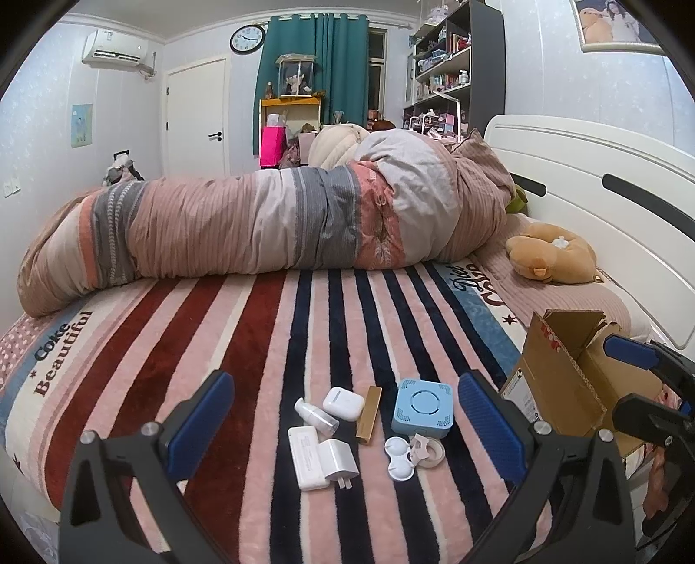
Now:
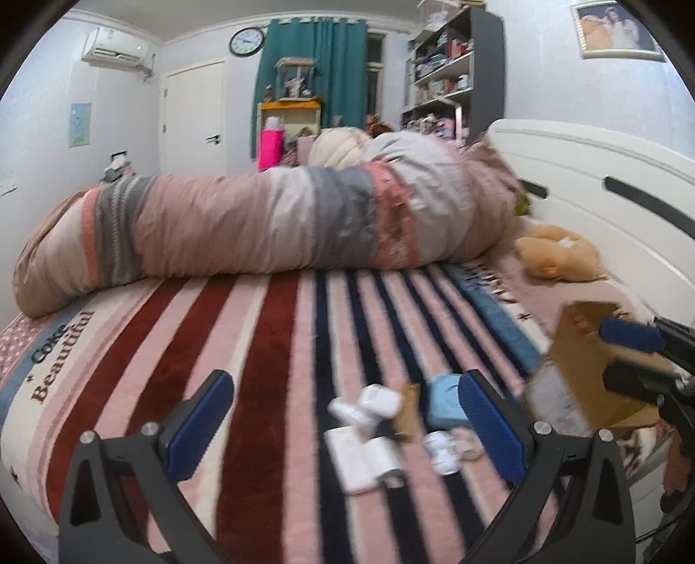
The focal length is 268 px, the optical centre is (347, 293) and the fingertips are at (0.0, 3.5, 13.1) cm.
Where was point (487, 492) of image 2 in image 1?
[442, 502]
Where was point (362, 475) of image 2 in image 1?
[315, 473]
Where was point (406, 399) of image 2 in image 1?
[367, 403]
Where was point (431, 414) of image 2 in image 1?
[394, 419]
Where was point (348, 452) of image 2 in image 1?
[305, 451]
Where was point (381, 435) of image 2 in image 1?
[340, 436]
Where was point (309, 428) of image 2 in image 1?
[273, 425]
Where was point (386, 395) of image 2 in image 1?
[350, 398]
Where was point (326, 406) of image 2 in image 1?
[293, 405]
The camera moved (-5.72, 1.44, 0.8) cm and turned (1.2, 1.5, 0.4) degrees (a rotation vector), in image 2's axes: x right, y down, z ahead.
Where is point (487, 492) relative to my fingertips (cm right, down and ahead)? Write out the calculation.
In image 1: (442, 502)
Lens distortion: too large to triangulate
Depth ≈ 21.1 cm
Right of the camera ≈ 16.1 cm
Down from the camera ≈ 22.9 cm
Offset = (right, down, depth) - fingertips = (16.1, 22.9, 21.1) - (0.0, 3.5, 13.1) = (16.1, 19.4, 8.0) cm
Between the fingers? no
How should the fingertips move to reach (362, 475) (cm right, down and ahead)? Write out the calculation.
In image 1: (315, 473)
Lens distortion: too large to triangulate
Depth ≈ 23.3 cm
Right of the camera ≈ 1.5 cm
Down from the camera ≈ 19.0 cm
Offset = (right, down, depth) - fingertips = (1.5, 19.0, 23.3) - (0.0, 3.5, 13.1) = (1.5, 15.5, 10.2) cm
Between the fingers? no
